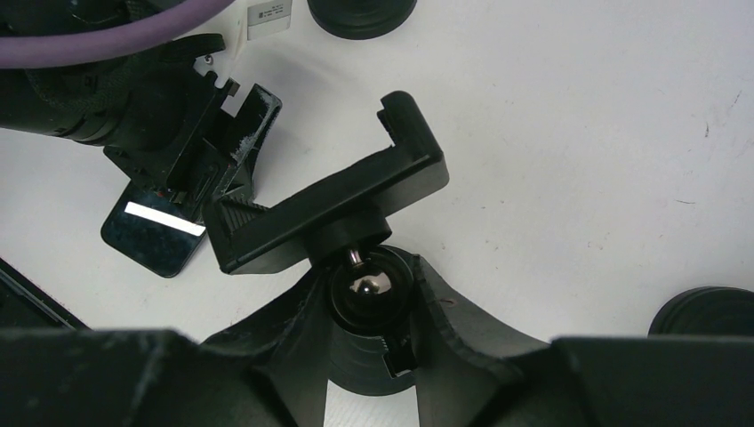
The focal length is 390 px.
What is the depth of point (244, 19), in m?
0.229
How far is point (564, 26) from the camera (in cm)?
36.6
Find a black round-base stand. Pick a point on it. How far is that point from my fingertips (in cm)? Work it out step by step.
Where the fingertips would meet: at (373, 262), depth ≈ 14.9 cm
Black round-base stand: at (356, 20), depth ≈ 37.2 cm
Forward = object depth - fingertip depth = 37.2 - 14.9 = 22.3 cm
Right of the fingertips ≈ -1.8 cm
Down from the fingertips ≈ -20.9 cm
Straight-line distance = √(forward² + right² + down²) = √(22.3² + (-1.8)² + (-20.9)²) = 30.6 cm
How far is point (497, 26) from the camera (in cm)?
37.3
